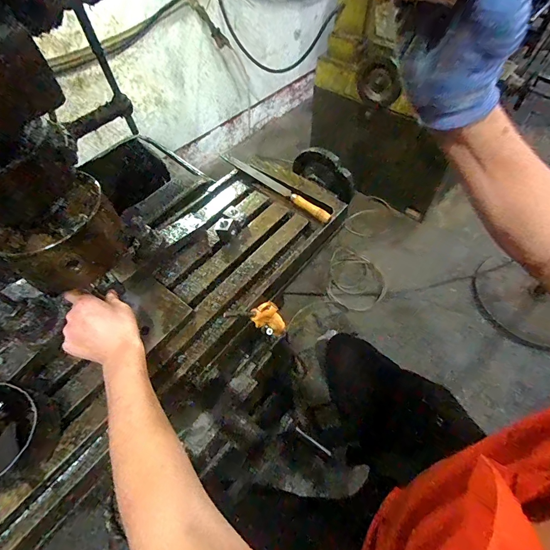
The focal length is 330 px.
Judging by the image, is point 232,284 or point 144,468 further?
point 232,284

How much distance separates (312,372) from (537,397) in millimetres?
827

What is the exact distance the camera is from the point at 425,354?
136.0 cm

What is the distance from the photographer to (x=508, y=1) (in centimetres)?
18.2

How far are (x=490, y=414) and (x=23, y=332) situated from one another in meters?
1.405

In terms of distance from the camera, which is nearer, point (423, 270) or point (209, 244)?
point (209, 244)

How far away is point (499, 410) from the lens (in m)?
1.217

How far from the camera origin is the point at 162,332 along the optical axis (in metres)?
0.461

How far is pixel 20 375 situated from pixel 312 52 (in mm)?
2352

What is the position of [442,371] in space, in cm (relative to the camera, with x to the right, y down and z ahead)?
(65.3, 37.5, 132.3)

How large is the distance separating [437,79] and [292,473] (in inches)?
22.92

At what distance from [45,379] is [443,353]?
135.6 cm

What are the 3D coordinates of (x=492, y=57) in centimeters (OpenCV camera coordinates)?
(13.8, -13.8, 20.8)

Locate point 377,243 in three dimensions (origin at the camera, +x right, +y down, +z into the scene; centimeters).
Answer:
(48.9, -15.2, 159.6)

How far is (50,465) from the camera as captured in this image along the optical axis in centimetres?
39.2

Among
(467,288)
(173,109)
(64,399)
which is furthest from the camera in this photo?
(173,109)

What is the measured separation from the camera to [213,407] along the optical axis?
0.579m

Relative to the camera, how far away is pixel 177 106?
5.531 ft

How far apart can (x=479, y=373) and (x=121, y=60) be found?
1927 mm

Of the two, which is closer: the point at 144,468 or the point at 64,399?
the point at 144,468

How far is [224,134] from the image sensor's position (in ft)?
6.736

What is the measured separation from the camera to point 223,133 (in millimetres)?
2042

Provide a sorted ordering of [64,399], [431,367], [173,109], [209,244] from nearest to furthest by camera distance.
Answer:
1. [64,399]
2. [209,244]
3. [431,367]
4. [173,109]
